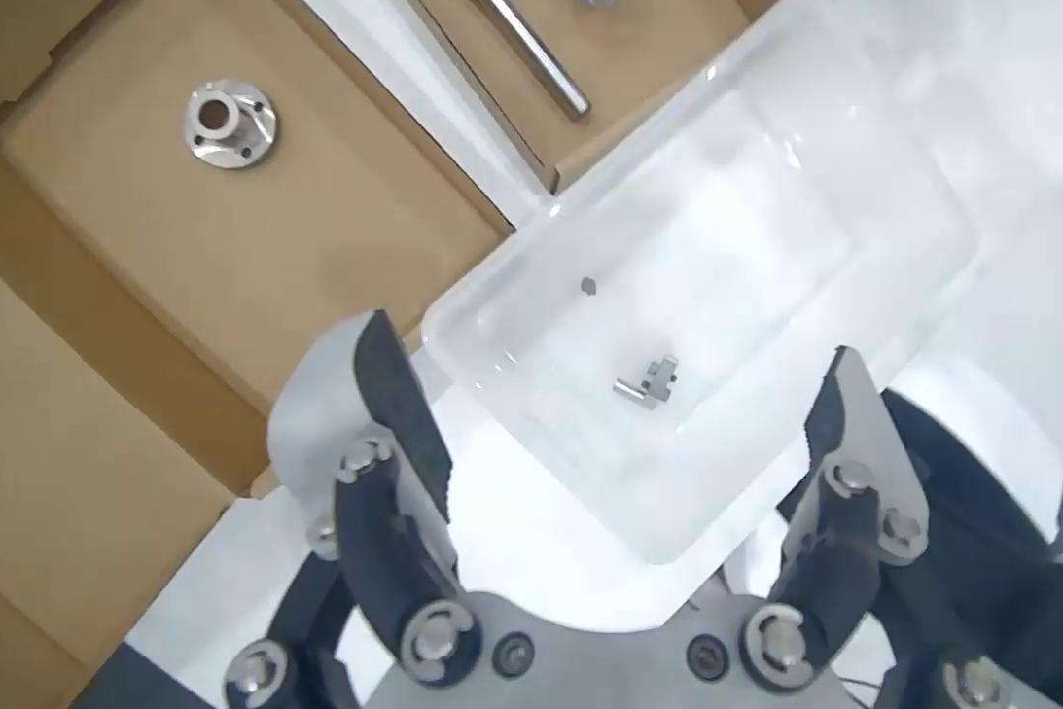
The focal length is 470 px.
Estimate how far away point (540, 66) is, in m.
0.307
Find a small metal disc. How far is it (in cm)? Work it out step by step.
Pixel: (230, 117)
Opposite edges: (184, 124), (276, 124)
Size in the image = 276 - 184 = 92 px
Actual size ~ 5.6 cm
Depth = focal length * actual size / size in the image = 470 * 5.6 / 92 = 28.6 cm
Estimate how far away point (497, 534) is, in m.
0.345
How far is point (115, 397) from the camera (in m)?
0.230
